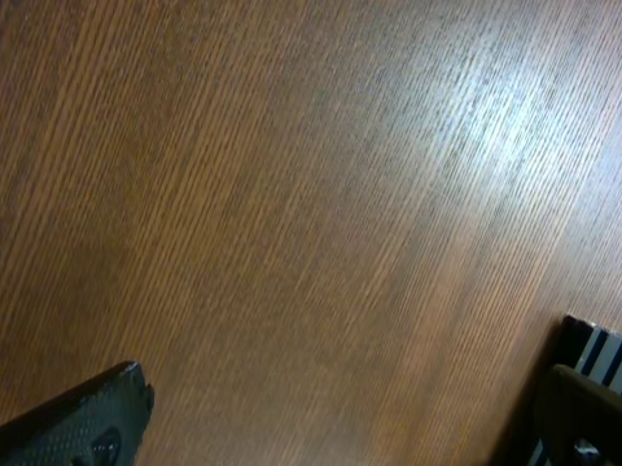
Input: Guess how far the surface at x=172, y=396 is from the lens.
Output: 21.8cm.
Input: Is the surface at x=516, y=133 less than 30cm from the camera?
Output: Yep.
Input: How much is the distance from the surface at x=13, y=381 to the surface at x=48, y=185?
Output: 9.3cm
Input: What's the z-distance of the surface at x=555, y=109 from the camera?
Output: The depth is 22.5cm.
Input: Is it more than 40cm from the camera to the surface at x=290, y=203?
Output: Nope.
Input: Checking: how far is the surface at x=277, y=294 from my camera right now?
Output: 21.7cm, roughly.
